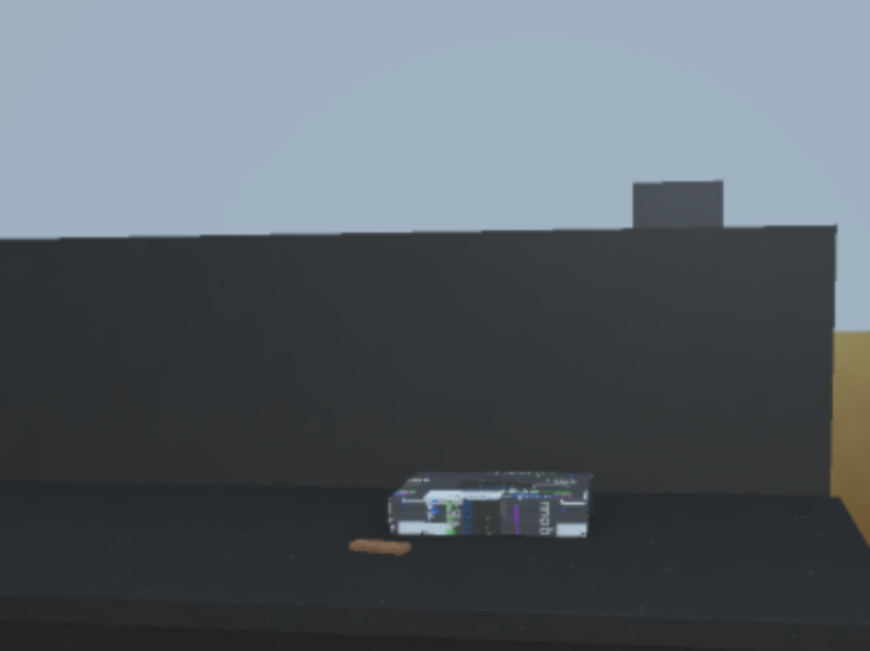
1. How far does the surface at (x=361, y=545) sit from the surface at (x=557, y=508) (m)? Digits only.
0.219
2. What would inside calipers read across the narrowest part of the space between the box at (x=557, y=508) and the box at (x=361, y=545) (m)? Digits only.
0.057
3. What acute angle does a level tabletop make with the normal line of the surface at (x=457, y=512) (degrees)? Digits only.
0
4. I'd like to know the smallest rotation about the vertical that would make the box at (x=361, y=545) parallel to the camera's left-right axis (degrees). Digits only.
25
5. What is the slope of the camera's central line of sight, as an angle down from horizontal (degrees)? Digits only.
3
